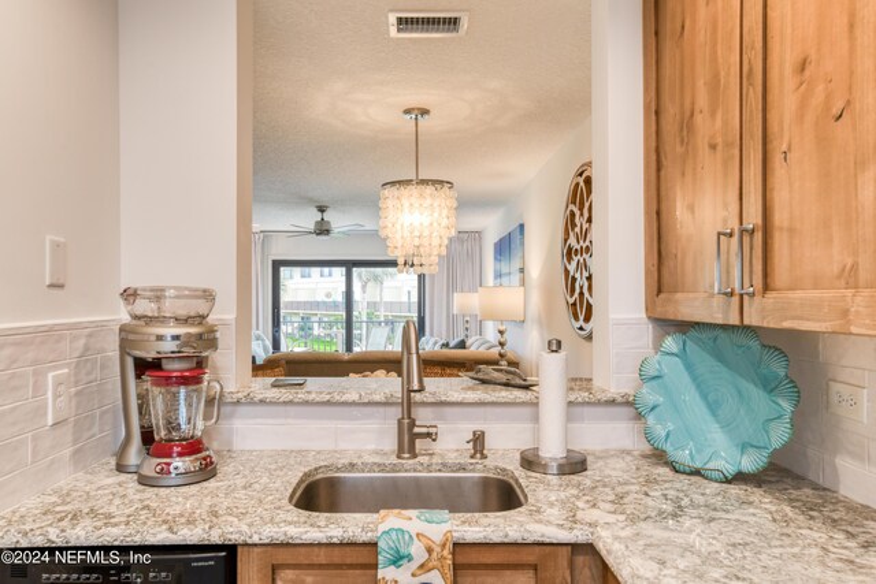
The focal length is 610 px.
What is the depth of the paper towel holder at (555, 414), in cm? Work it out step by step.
Edges: (554, 338), (553, 475)
Actual size: about 33.1 cm
Size in pixels = sqrt((554 - 553)^2 + (475 - 338)^2) = 137 px
Distance = focal length * actual size / size in pixels = 610 * 33.1 / 137 = 147.4 cm
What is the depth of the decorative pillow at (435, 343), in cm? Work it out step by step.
Edges: (419, 343), (447, 341)
Actual size: about 33.9 cm
Size in pixels = sqrt((447 - 419)^2 + (343 - 341)^2) = 28 px
Distance = focal length * actual size / size in pixels = 610 * 33.9 / 28 = 738.5 cm
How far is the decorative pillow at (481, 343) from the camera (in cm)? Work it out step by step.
Edges: (466, 343), (497, 344)
Actual size: about 29.6 cm
Size in pixels = sqrt((497 - 466)^2 + (344 - 343)^2) = 31 px
Distance = focal length * actual size / size in pixels = 610 * 29.6 / 31 = 582.5 cm
